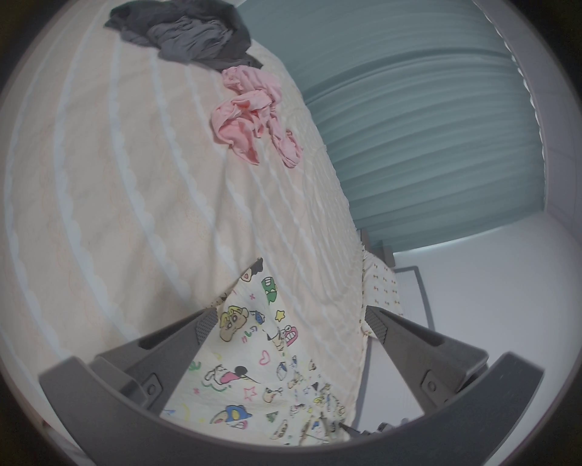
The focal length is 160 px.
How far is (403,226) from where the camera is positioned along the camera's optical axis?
1.382 m

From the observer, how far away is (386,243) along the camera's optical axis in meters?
1.537

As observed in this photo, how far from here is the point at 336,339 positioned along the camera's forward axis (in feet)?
1.494

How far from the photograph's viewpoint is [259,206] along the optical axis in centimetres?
29.9

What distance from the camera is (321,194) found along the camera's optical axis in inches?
25.76

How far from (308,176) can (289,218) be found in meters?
0.259

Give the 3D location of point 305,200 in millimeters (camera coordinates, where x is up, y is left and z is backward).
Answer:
(99, -46, -467)

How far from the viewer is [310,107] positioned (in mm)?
1112

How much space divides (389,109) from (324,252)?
4.187 feet

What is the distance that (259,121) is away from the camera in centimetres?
32.0

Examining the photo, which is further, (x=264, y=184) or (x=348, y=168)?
(x=348, y=168)

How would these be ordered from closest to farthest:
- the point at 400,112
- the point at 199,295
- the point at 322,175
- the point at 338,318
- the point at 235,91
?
the point at 199,295, the point at 235,91, the point at 338,318, the point at 322,175, the point at 400,112

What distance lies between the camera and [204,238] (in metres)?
0.188

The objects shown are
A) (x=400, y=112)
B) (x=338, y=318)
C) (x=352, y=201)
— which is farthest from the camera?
(x=352, y=201)

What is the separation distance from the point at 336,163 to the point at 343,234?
78.8 centimetres

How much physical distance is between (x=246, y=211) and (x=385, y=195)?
1386mm

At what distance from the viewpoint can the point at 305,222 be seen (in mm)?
436

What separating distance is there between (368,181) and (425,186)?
521 millimetres

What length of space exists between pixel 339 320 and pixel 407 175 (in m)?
1.283

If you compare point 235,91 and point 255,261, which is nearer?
point 255,261

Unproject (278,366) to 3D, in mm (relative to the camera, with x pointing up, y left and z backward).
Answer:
(-202, 18, -193)

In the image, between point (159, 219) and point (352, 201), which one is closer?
point (159, 219)

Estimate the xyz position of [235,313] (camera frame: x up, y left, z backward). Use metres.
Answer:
(-0.090, 0.062, -0.160)
